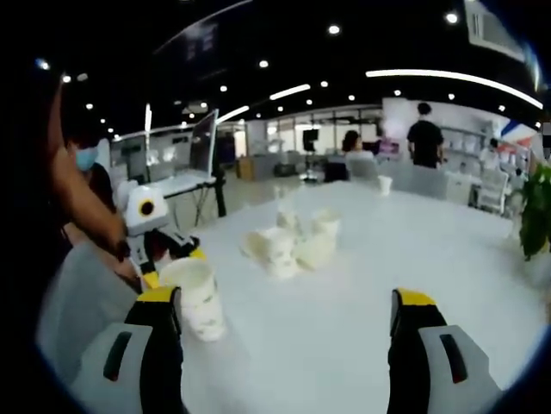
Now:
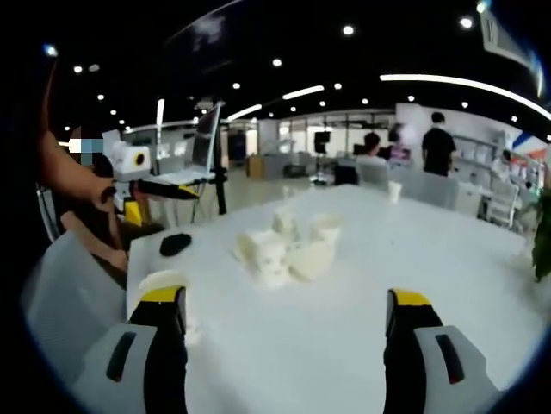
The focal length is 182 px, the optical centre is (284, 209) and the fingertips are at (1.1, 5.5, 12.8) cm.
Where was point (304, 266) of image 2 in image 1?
[309, 257]
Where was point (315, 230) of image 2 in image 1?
[317, 225]
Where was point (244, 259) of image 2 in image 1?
[254, 254]
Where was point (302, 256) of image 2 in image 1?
[308, 248]
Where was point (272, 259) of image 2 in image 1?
[283, 252]
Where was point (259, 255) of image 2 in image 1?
[271, 249]
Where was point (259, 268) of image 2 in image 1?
[272, 261]
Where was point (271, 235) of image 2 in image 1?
[278, 231]
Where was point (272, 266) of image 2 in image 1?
[284, 258]
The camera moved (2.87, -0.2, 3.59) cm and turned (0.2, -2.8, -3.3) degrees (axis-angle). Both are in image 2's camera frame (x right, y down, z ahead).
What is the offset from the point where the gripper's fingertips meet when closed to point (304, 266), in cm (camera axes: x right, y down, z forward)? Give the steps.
Same point in image 1: (309, 257)
Lens distortion: too large to triangulate
Depth ≈ 31.1 cm
Right of the camera ≈ 3.6 cm
Down from the camera ≈ 10.0 cm
Offset = (right, down, depth) − fingertips = (3.6, 10.0, 31.1) − (1.1, 5.5, 12.8) = (2.5, 4.5, 18.3) cm
Between the fingers? no
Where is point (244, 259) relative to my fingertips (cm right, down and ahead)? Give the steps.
Same point in image 1: (254, 254)
Lens distortion: small
Corrected for the turn = (254, 254) rotated by (-0.2, 2.8, 3.3) degrees = (261, 253)
Shift in x = 261 − 244 = 17 px
Pixels from centre = 261 − 284 = -23 px
Depth = (focal length × move right − pixels from centre × move ahead) / shift = (182 × 2.87 − (-23) × 3.59) / 17 = (522.34 − (-82.57)) / 17 = 604.91 / 17 = 35.6 cm
Right of the camera ≈ -8.0 cm
Down from the camera ≈ 10.1 cm
Offset = (right, down, depth) − fingertips = (-8.0, 10.1, 35.6) − (1.1, 5.5, 12.8) = (-9.1, 4.6, 22.8) cm
Between the fingers? no
